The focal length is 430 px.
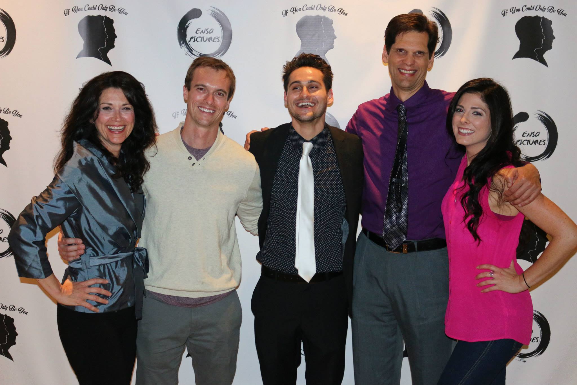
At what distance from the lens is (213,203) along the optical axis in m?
2.25

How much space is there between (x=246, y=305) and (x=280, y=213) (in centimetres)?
112

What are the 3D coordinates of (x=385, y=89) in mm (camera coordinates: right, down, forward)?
(667, -708, 2988)

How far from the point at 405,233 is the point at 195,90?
136cm

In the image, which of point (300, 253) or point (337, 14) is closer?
point (300, 253)

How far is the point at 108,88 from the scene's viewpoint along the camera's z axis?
6.82 ft

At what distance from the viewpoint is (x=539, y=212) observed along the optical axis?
73.0 inches

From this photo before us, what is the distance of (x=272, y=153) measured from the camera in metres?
2.43

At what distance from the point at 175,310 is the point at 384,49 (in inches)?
76.5

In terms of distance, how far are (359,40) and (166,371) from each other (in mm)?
2372

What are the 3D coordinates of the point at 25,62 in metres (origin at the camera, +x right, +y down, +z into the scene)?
(-1.81, -0.90, 3.00)

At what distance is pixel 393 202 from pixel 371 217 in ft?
0.56

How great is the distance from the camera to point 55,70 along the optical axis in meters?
3.01

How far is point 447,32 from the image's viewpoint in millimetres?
2904

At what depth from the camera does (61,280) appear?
10.5ft

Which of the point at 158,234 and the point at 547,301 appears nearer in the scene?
the point at 158,234

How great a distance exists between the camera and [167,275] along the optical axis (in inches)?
86.8

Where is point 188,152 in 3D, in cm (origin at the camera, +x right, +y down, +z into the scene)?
(-53, -21, 230)

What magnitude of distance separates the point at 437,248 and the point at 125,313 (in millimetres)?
1611

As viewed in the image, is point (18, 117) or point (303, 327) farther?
point (18, 117)

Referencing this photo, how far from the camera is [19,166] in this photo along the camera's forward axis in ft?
10.0
